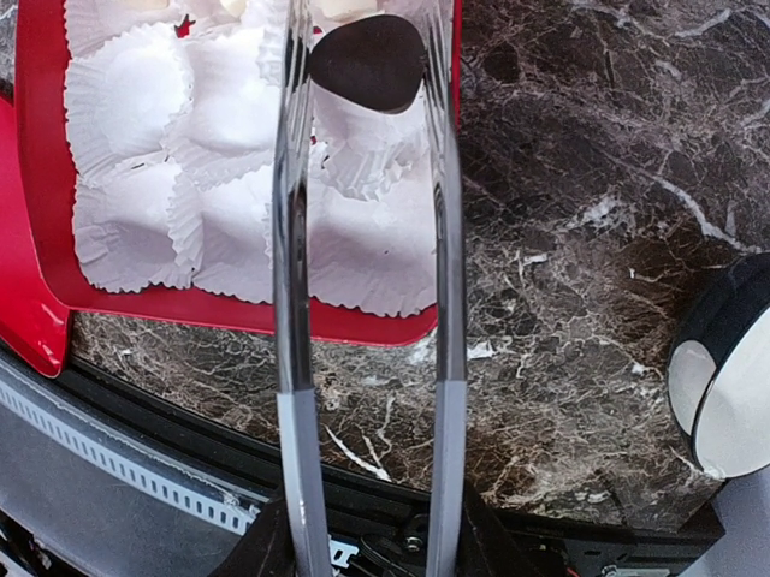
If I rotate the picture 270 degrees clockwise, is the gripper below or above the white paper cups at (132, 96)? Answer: above
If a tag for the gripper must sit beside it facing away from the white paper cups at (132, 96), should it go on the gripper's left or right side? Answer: right
